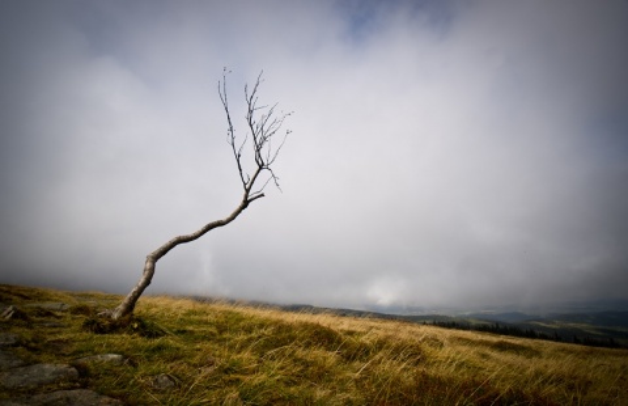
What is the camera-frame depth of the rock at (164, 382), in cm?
397.6
